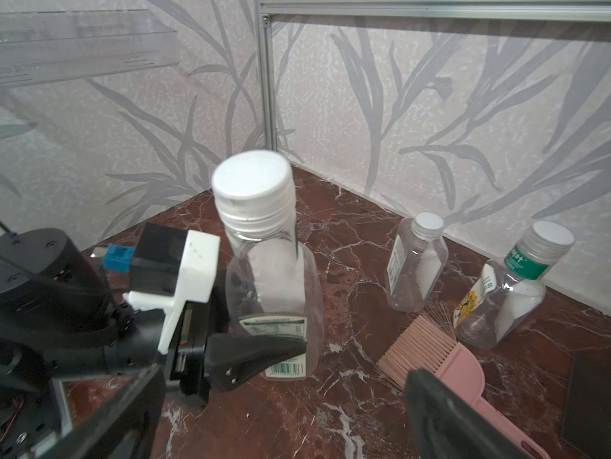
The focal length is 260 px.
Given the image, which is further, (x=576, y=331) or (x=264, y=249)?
(x=576, y=331)

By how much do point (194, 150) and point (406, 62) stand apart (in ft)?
1.879

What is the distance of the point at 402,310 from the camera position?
1.536 feet

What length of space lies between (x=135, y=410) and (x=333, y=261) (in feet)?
1.615

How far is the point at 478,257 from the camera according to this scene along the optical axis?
0.578 metres

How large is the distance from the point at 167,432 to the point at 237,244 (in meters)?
0.347

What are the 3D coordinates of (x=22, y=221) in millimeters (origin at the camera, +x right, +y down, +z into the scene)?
(-620, -16, 508)

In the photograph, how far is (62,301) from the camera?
0.159m

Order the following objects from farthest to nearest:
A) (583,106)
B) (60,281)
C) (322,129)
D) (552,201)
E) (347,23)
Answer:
(322,129)
(347,23)
(552,201)
(583,106)
(60,281)

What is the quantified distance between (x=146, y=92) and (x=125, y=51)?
0.275 feet

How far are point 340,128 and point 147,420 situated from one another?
733mm

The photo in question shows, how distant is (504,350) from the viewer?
1.421ft

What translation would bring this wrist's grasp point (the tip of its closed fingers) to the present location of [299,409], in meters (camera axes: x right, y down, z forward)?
(-0.002, 0.181, 0.261)

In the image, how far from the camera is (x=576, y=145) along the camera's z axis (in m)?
0.454

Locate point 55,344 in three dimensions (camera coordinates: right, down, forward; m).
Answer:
(-0.173, 0.074, 0.161)

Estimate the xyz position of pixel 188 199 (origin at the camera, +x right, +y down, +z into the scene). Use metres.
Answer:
(-0.336, -0.079, 0.708)

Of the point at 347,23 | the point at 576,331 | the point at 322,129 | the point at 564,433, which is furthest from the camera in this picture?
the point at 322,129

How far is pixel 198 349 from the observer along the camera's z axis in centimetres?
17.8

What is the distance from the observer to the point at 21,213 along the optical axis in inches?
19.74

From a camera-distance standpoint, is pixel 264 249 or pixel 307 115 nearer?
pixel 264 249

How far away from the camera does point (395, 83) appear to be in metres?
0.586

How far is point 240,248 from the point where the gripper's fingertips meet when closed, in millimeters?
64

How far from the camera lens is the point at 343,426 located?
345 millimetres

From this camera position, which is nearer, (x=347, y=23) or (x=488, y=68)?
(x=488, y=68)

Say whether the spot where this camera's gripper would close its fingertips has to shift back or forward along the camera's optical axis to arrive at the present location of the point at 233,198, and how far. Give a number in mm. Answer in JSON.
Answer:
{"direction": "forward", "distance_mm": 18}

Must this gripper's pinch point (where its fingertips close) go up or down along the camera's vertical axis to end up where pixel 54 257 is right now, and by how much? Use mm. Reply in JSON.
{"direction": "up", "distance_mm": 34}

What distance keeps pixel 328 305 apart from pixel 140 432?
415 millimetres
